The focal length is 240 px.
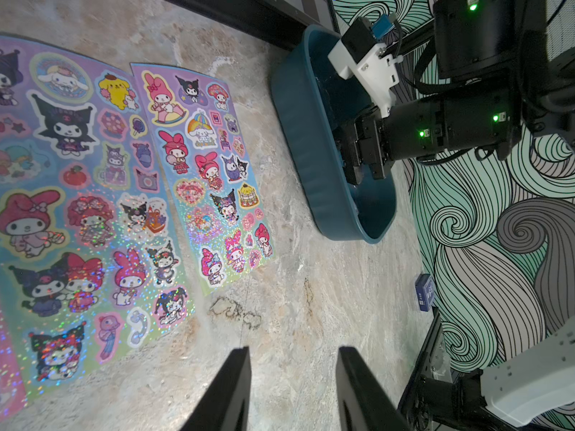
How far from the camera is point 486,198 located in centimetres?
63.1

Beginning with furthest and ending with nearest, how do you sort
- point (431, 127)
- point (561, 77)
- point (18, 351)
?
point (431, 127)
point (561, 77)
point (18, 351)

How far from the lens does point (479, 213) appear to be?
25.35 inches

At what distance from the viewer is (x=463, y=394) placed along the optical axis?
42.1 centimetres

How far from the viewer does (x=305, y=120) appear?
270 mm

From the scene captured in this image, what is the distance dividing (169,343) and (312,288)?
168 mm

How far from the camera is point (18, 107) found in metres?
0.134

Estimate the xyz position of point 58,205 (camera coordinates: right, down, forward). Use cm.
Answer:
(-12.6, -0.5, 13.7)

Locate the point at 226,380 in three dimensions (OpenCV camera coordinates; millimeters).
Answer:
(-19, 48, 75)

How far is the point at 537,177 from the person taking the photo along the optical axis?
1.851 feet

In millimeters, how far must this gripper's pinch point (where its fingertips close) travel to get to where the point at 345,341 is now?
270

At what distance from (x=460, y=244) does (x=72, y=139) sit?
82.7 cm

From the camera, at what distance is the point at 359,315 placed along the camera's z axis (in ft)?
1.204

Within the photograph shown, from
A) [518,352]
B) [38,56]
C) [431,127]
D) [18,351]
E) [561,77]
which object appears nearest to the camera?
[18,351]

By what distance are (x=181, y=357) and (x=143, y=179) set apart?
0.396 feet

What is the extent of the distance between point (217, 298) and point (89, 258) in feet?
0.297

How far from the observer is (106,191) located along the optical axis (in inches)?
6.06

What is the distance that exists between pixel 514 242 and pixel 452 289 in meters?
0.193

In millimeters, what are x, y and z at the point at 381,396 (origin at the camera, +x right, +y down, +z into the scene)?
(27, 48, 67)

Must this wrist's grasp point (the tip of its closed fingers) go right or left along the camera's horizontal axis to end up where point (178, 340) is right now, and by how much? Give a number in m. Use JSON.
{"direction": "left", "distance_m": 0.080}

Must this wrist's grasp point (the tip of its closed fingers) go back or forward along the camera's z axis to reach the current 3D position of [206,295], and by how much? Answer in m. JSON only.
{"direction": "forward", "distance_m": 0.099}

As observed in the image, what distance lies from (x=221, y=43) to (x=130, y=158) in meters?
0.156

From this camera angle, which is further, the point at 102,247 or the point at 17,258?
the point at 102,247

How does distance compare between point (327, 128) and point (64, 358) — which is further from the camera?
point (327, 128)

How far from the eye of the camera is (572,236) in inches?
21.17

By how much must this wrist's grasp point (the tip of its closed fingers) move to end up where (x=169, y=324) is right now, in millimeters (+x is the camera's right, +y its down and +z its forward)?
(-84, 19, 73)

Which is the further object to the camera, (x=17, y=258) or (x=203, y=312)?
(x=203, y=312)
